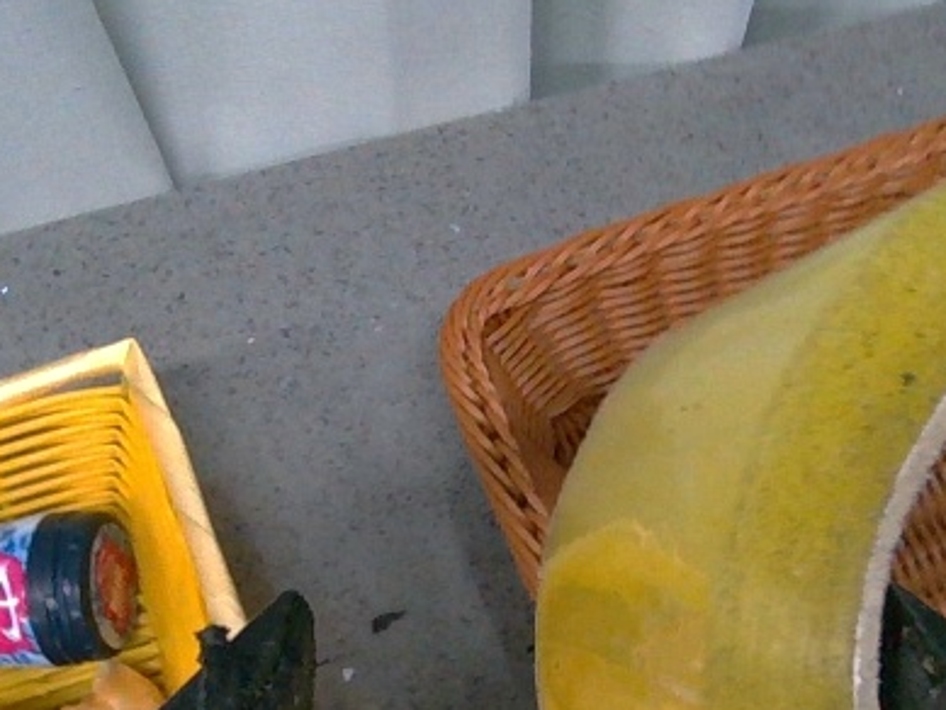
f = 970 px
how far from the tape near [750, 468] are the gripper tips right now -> 29 mm
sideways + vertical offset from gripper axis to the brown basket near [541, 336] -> right by 8 mm / down by 63 mm
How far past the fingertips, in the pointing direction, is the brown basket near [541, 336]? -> 230 mm
